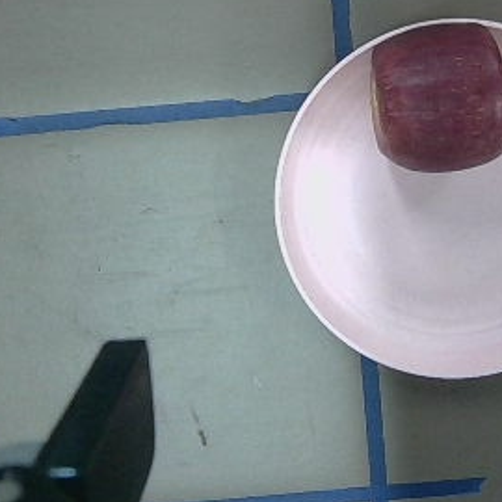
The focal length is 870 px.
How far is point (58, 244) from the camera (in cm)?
50.0
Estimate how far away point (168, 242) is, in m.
0.500
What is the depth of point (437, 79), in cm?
41.1
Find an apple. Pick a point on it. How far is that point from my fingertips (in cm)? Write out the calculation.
Where the fingertips would meet: at (410, 360), depth ≈ 15.9 cm
Apple: at (437, 77), depth ≈ 41.1 cm
Ahead = object depth - fingertip depth = 41.1 - 15.9 = 25.2 cm
Right of the fingertips ≈ 3.1 cm
Down from the fingertips ≈ -7.3 cm
Straight-line distance = sqrt(ahead^2 + right^2 + down^2) = sqrt(25.2^2 + 3.1^2 + (-7.3)^2) = 26.4 cm
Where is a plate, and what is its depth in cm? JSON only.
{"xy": [458, 274], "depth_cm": 50.1}
